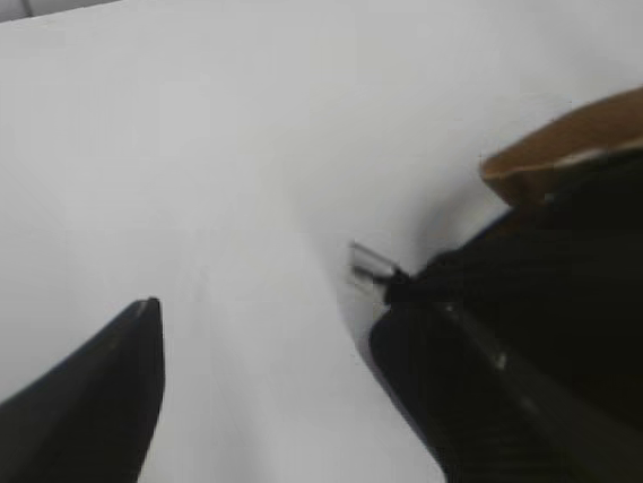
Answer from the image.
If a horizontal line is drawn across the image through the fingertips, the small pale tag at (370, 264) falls above it.
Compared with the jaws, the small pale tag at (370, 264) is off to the right.
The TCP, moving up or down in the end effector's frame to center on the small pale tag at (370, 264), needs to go 8.1 cm down.
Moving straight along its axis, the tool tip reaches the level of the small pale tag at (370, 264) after 19.4 cm.
